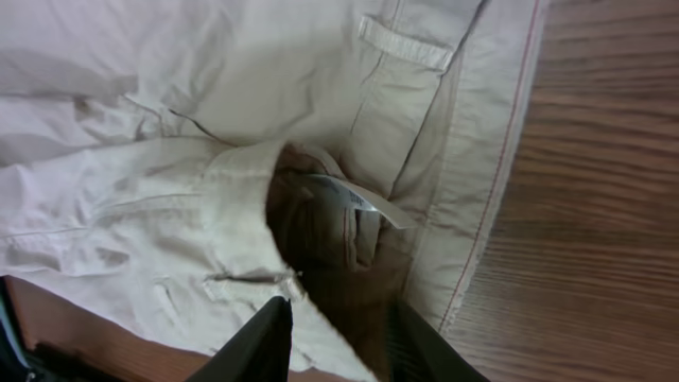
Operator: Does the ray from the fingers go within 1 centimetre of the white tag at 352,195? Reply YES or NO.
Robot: NO
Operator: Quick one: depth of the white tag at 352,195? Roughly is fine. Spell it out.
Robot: Twenty-one centimetres
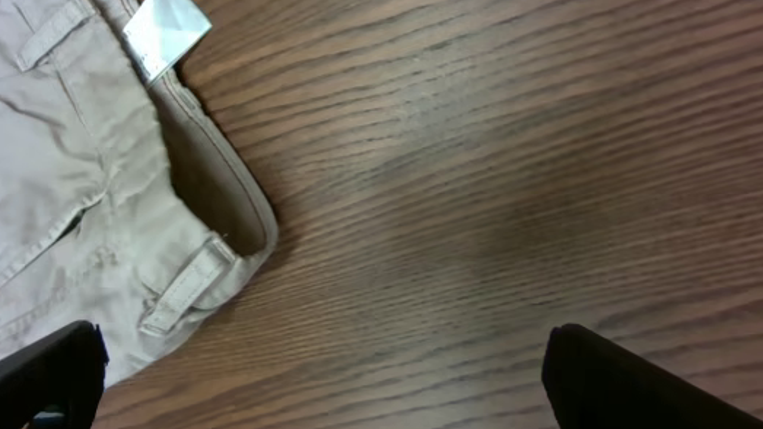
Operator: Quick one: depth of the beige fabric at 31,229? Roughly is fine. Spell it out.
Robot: Twenty-seven centimetres
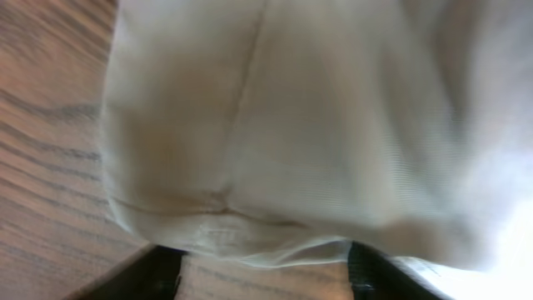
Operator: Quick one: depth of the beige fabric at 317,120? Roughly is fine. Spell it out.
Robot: Seven centimetres
